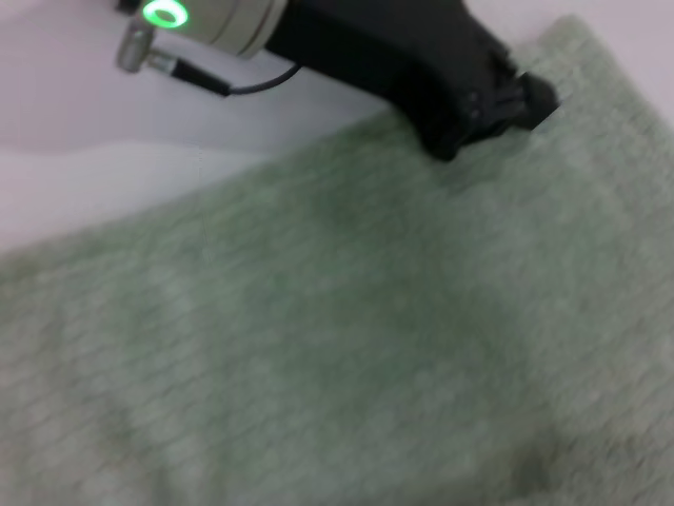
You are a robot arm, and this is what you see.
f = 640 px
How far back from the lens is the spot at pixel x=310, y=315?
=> It's 269 millimeters away.
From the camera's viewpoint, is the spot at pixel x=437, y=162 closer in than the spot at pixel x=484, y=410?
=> No
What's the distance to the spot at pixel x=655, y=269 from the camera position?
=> Its depth is about 283 millimeters.
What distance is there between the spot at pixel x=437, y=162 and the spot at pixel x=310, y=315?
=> They're about 95 millimeters apart.
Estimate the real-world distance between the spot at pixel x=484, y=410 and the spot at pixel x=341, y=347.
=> I get 63 millimeters.
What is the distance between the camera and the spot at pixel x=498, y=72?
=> Roughly 269 millimeters from the viewpoint.
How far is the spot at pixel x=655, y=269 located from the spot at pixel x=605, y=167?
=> Straight line: 53 millimeters.
